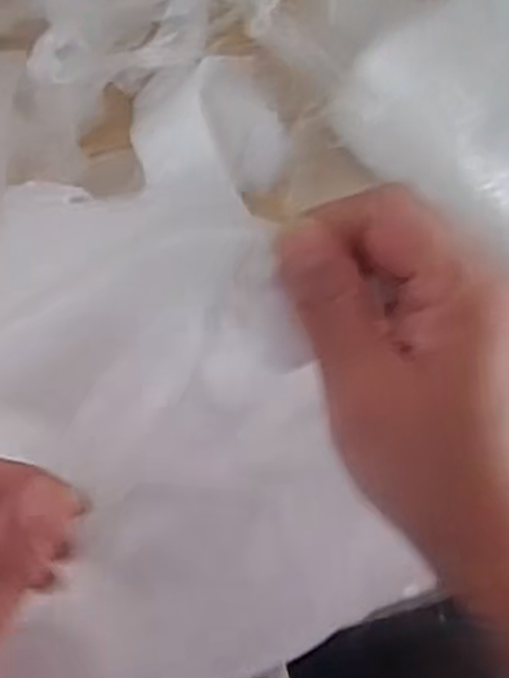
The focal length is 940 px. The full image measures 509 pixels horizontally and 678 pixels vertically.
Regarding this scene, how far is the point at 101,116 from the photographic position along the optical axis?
1.329 ft

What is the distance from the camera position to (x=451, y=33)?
0.42 meters

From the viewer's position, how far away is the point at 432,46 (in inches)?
16.39

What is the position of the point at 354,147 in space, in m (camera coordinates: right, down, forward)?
(0.041, -0.080, 0.398)

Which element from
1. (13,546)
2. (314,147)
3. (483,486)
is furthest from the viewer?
(314,147)

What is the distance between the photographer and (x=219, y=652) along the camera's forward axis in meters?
0.32

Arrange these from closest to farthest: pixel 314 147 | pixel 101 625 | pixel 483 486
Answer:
pixel 483 486
pixel 101 625
pixel 314 147

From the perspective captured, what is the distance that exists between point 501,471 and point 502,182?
0.18 meters

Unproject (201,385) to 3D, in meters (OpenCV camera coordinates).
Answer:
(-0.020, 0.017, 0.346)

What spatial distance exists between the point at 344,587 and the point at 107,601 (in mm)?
82

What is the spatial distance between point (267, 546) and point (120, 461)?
0.06 metres

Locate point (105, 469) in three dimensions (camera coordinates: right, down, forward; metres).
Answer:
(-0.054, 0.047, 0.337)

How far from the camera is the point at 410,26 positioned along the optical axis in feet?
1.36

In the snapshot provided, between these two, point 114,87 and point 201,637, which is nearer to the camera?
point 201,637

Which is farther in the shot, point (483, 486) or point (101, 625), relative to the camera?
point (101, 625)

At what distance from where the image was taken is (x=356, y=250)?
0.27 m

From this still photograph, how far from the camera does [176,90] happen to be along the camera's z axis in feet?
1.27

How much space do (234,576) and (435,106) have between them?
0.22 m

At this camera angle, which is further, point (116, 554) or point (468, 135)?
point (468, 135)

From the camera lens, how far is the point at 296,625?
323 mm

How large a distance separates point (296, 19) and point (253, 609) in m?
0.24

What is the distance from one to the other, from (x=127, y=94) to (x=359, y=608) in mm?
237

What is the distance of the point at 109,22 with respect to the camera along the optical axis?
388 mm
